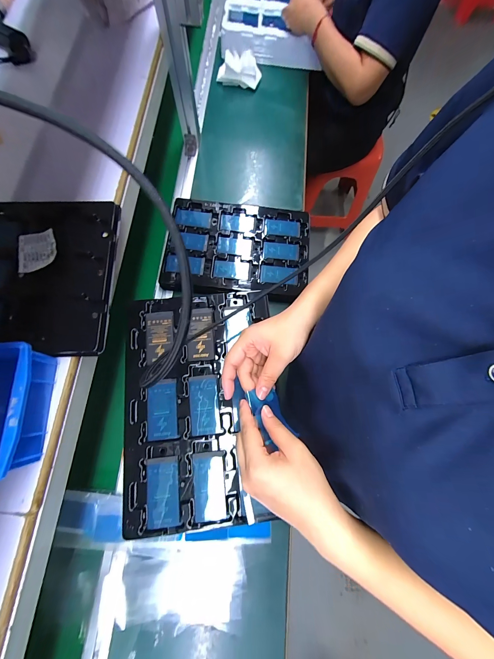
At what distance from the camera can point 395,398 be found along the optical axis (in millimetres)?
186

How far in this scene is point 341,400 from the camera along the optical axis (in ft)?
0.788

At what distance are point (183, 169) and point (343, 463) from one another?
2.593ft

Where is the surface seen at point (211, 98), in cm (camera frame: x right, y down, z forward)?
(-9.6, -63.4, 72.4)

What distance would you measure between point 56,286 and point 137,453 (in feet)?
0.827

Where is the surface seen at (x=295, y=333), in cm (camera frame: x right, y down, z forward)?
(5.6, 0.5, 30.6)

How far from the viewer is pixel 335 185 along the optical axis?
57.67 inches

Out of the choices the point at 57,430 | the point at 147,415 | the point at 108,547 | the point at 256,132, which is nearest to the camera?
the point at 57,430

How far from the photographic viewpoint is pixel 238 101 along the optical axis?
29.37 inches

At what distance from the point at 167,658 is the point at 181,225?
792 mm

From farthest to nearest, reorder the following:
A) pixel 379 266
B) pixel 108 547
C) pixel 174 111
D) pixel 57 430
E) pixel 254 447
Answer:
pixel 174 111 > pixel 108 547 > pixel 57 430 > pixel 254 447 > pixel 379 266

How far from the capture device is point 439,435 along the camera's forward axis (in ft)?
0.525

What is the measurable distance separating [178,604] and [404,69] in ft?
4.649

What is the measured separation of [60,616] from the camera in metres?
0.417

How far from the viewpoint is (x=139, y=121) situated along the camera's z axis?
45.2cm

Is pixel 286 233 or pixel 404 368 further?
pixel 286 233

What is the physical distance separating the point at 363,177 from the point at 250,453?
1.228 metres

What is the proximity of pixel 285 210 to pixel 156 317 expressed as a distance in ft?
1.436

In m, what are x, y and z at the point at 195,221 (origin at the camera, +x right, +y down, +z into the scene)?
(-0.121, -0.252, 0.615)

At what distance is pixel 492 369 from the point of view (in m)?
0.142

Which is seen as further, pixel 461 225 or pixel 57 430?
pixel 57 430

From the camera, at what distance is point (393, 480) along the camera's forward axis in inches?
7.25

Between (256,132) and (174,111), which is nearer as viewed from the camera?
(174,111)
